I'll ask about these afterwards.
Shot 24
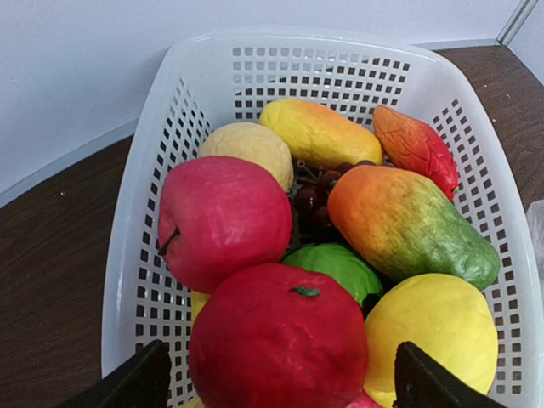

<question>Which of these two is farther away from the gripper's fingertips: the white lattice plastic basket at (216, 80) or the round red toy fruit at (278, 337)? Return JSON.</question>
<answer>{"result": "white lattice plastic basket"}</answer>
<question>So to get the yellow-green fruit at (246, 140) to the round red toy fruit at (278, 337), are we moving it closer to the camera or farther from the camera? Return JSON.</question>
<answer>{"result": "closer"}</answer>
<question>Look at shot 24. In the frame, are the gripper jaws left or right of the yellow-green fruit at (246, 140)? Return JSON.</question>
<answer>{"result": "right"}</answer>
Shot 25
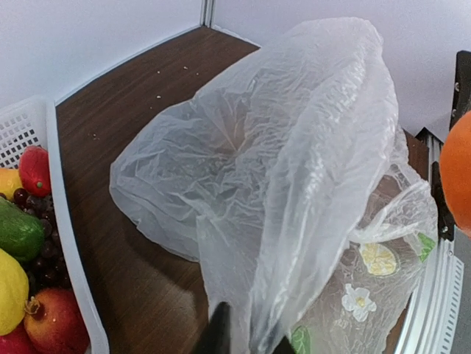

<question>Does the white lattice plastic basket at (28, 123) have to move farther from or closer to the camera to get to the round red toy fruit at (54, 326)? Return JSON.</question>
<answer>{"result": "closer"}</answer>
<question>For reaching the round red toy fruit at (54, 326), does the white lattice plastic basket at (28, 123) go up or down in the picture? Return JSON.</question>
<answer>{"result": "down"}</answer>
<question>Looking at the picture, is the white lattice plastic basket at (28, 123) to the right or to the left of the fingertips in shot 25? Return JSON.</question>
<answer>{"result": "left"}</answer>
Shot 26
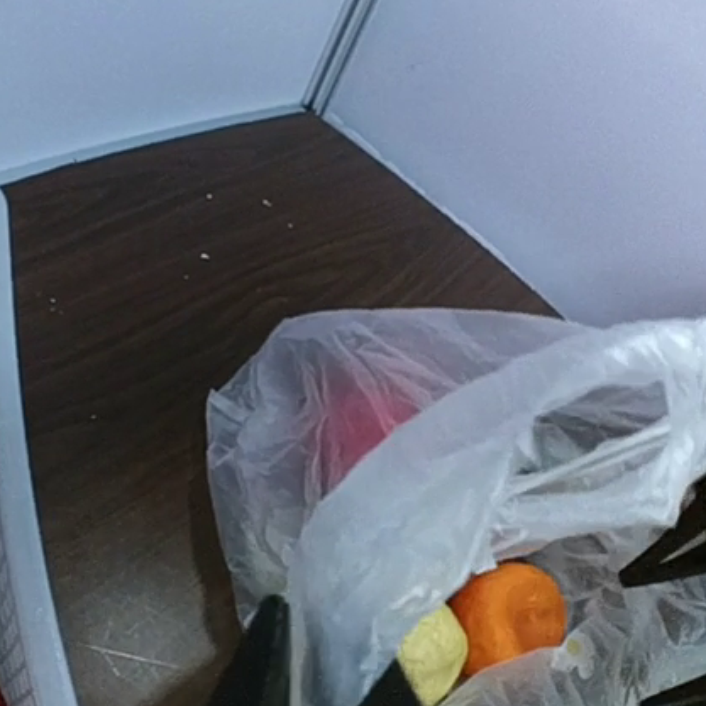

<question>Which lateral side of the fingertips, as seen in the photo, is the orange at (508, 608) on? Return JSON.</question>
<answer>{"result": "right"}</answer>
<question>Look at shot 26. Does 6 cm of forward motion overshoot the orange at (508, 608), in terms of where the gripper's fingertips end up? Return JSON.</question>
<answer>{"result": false}</answer>
